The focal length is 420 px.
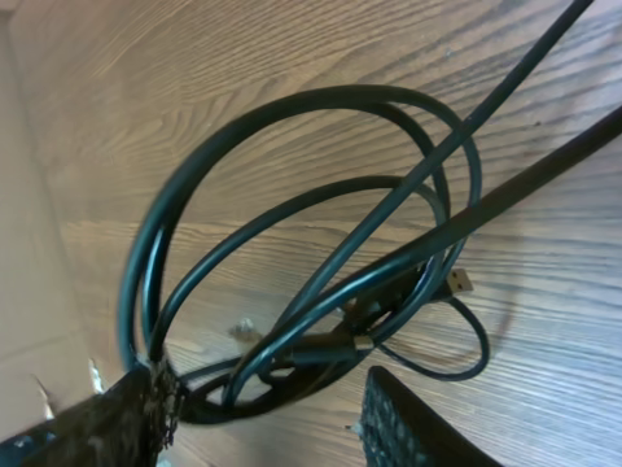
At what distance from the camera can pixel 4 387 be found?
2.430 feet

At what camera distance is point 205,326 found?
508 mm

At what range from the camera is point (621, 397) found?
0.24 meters

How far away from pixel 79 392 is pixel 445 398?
829 millimetres

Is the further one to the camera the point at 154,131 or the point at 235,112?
the point at 154,131

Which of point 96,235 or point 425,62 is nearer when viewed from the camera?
point 425,62

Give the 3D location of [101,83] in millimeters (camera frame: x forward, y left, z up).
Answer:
(536, 281, 201)

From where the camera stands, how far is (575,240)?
0.770 feet

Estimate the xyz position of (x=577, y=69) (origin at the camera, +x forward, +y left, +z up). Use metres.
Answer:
(0.216, -0.129, 0.080)

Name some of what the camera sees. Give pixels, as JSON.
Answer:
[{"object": "plug", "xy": [455, 280]}]

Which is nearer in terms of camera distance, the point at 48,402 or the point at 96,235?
the point at 96,235

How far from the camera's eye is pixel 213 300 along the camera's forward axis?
483 millimetres

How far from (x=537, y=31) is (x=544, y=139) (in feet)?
0.18

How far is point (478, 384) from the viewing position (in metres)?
0.29

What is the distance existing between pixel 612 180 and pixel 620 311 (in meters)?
0.07

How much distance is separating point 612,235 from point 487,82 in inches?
3.98

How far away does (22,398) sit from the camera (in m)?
0.77

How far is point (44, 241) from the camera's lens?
0.80 metres
